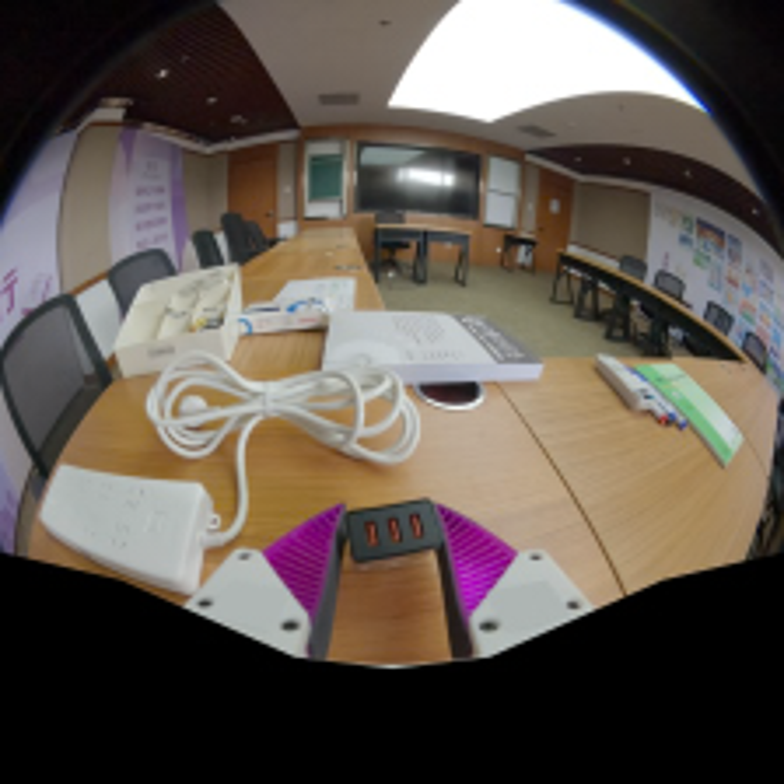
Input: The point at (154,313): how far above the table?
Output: 6.8 centimetres
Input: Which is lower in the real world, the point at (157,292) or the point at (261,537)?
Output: the point at (261,537)
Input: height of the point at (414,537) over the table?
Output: 7.4 centimetres
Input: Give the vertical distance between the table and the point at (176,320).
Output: 6.2 centimetres
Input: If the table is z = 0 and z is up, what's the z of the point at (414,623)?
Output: 0.0 centimetres
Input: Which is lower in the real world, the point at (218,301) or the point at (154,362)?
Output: the point at (154,362)
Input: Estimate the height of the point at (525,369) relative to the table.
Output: 1.8 centimetres
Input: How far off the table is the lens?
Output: 19.5 centimetres
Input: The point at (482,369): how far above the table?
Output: 1.9 centimetres
